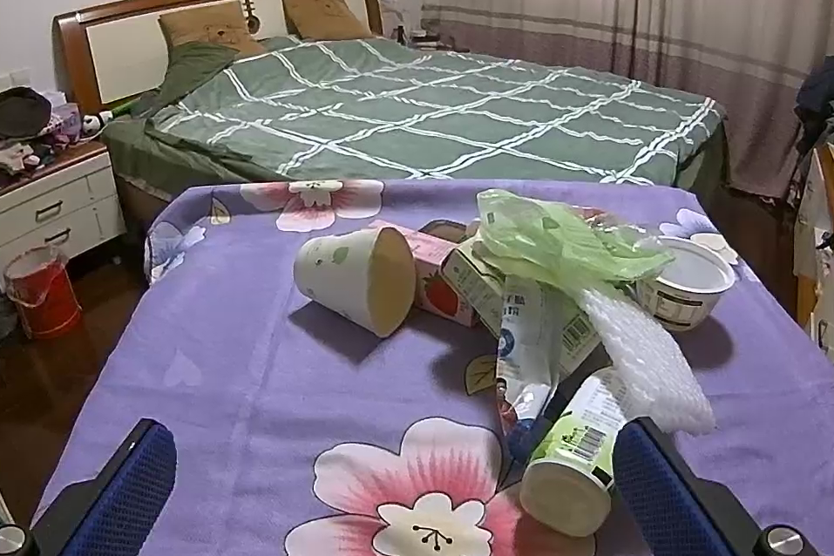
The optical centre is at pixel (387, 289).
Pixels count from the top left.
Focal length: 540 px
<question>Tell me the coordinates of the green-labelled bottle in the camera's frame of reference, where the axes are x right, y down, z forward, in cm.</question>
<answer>(9.0, 8.9, 23.8)</answer>
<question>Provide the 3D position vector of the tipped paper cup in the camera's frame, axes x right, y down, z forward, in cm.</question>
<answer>(-2.1, 0.0, 39.5)</answer>
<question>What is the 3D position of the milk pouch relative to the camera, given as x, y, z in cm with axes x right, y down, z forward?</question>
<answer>(9.6, 4.0, 33.1)</answer>
